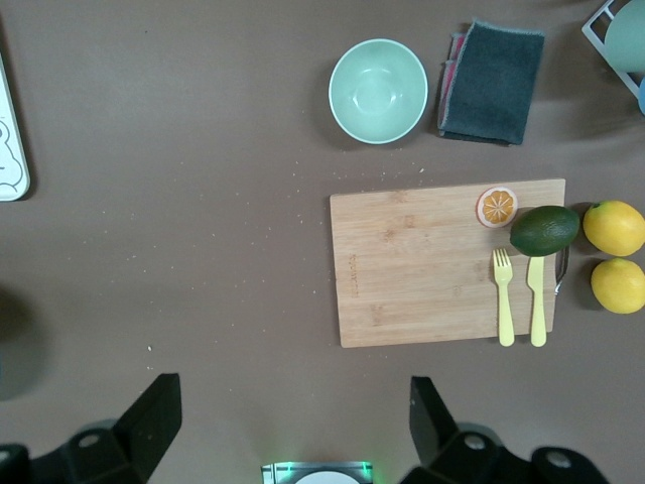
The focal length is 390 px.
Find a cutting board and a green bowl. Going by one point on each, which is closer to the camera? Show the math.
Cutting board: at (413, 261), depth ~ 56.7 cm
Green bowl: at (379, 81), depth ~ 50.2 cm
Depths: 50.2 < 56.7
Closer to the camera: green bowl
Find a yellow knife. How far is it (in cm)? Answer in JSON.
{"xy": [536, 262], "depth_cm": 56.2}
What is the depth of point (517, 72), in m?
0.497
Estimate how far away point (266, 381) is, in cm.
63.8
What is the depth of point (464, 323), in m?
0.594
